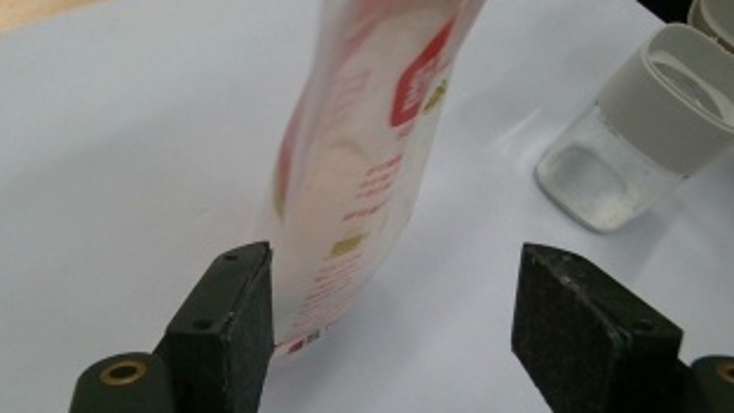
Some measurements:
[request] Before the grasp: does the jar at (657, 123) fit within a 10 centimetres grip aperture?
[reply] yes
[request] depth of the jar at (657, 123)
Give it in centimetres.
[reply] approximately 27.1 centimetres
